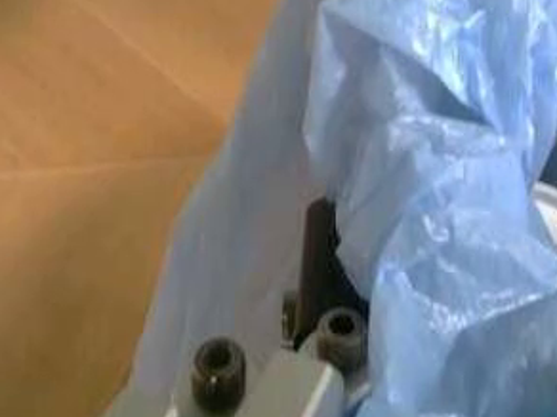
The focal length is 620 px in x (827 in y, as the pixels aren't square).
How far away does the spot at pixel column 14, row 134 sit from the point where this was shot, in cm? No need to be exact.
46 centimeters
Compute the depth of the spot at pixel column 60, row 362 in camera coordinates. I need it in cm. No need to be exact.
40 centimeters
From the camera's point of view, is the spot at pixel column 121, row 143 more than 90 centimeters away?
No
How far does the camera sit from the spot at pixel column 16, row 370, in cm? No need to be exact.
40 centimeters
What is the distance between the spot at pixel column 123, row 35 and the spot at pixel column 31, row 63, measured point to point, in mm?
71 millimeters
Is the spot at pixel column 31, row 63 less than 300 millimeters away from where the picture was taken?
No
